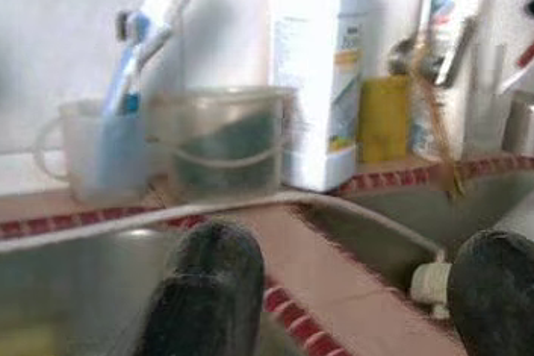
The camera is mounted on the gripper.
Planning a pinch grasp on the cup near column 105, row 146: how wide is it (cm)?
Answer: approx. 10.3 centimeters
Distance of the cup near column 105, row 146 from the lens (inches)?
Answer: approx. 19.6 inches
